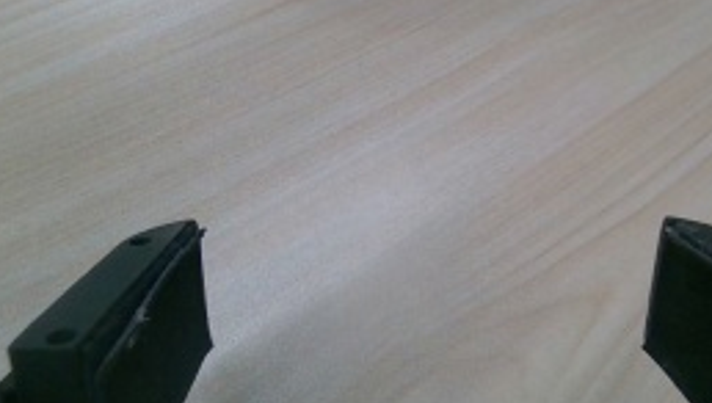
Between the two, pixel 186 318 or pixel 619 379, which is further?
pixel 619 379

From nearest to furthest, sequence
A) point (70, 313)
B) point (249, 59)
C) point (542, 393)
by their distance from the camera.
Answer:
point (70, 313), point (542, 393), point (249, 59)

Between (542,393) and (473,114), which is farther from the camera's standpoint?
(473,114)

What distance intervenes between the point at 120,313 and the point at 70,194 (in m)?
0.082

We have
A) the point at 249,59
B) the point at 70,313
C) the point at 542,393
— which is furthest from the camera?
the point at 249,59

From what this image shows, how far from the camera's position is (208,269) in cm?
13.9

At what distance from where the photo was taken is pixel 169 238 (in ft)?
0.296

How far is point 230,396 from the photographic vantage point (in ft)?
0.418

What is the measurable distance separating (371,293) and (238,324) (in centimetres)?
3.1

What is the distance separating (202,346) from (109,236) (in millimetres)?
54

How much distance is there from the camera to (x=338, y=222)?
150 mm

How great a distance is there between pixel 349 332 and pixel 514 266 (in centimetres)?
4.6

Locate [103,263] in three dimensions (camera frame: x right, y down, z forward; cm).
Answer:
(-3.5, 0.9, 8.3)

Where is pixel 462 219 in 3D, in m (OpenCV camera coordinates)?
(0.028, 0.005, 0.156)

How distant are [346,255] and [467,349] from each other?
3.6cm

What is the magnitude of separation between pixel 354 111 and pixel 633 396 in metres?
0.101

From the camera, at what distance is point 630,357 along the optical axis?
5.68 inches

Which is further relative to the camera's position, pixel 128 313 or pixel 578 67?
pixel 578 67

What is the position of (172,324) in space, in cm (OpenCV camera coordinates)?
(-2.6, 1.7, 8.5)

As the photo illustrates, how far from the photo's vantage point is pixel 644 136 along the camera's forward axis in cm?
17.8

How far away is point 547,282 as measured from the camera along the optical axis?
5.93 inches

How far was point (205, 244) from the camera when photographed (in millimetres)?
142

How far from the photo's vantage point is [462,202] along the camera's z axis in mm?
158
